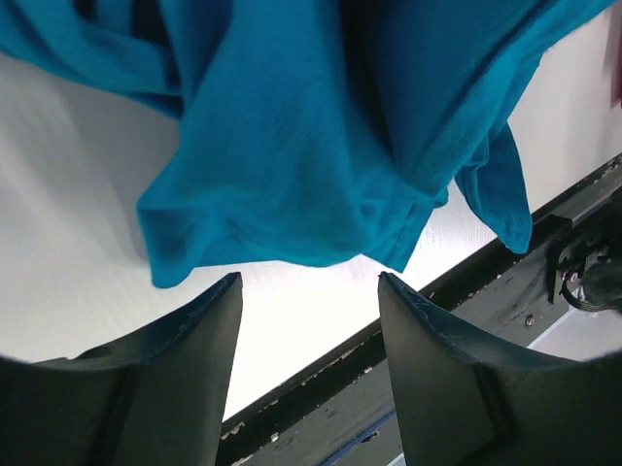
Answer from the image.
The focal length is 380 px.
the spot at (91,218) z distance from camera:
14.4 cm.
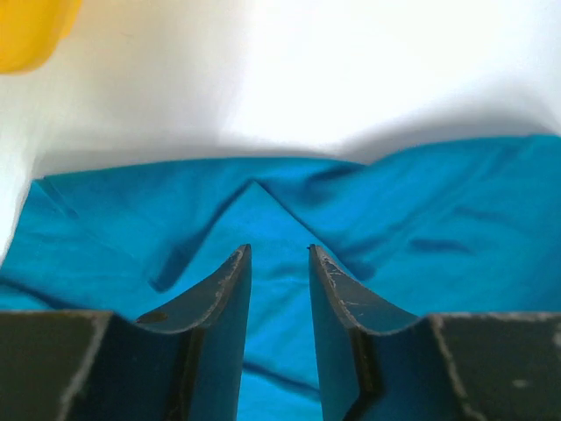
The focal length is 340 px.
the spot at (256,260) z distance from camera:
21.0 cm.
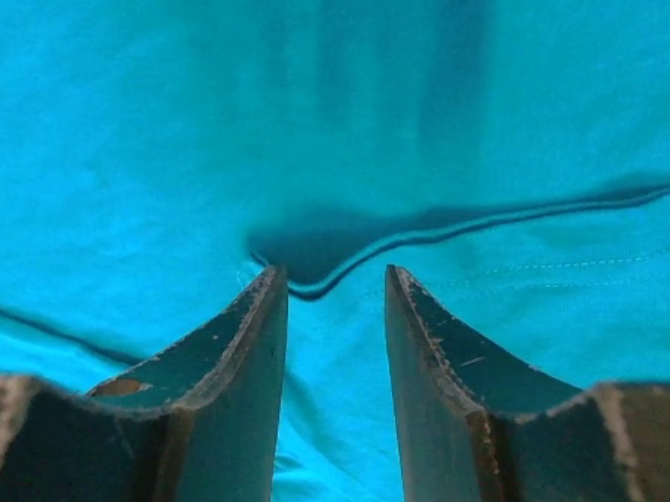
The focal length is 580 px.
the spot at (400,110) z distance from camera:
16.1 cm.
